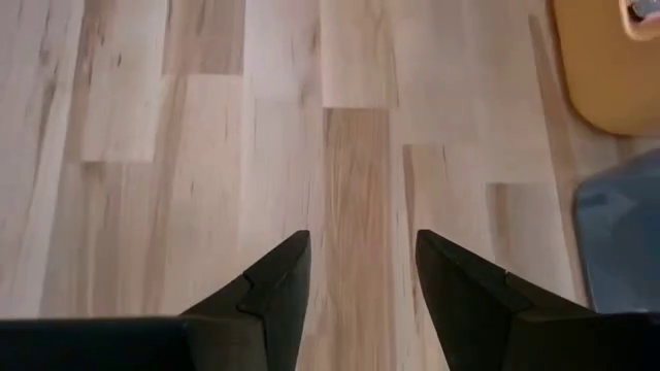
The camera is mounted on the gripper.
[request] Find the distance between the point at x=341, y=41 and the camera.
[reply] It's 0.195 m away.
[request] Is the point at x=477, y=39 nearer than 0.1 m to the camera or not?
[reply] Nope
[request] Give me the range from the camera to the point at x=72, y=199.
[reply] It's about 0.162 m away.
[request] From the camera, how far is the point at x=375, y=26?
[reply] Somewhere near 0.200 m.
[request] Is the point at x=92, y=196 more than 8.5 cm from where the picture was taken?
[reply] Yep
